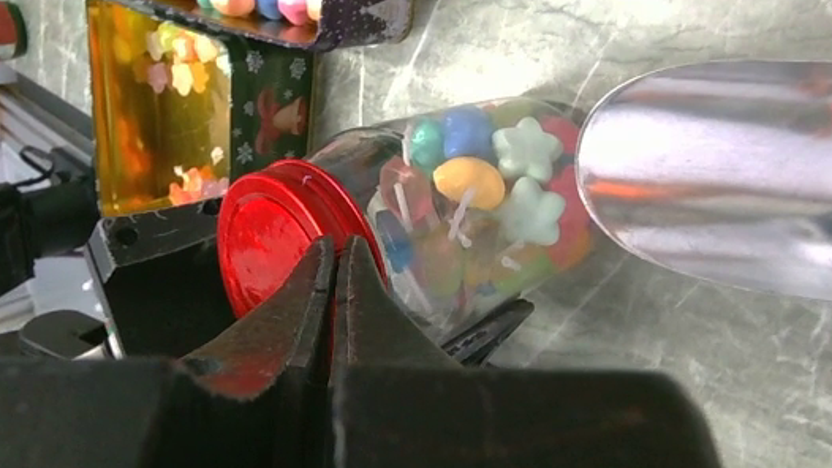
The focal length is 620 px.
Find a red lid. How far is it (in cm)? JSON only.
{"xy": [277, 209], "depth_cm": 16.1}
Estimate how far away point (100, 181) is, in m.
0.456
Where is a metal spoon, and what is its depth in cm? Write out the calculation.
Location: (717, 166)
Edge pixels: (715, 62), (715, 280)
Size in the image = 280 - 62 = 218 px
Physical size ≈ 5.4 cm
Distance from the camera = focal length · physical size / size in the image = 620 · 5.4 / 218 = 15.4 cm
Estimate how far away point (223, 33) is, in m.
0.304
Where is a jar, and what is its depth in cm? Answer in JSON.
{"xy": [461, 195], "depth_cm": 18.8}
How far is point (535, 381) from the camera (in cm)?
3.3
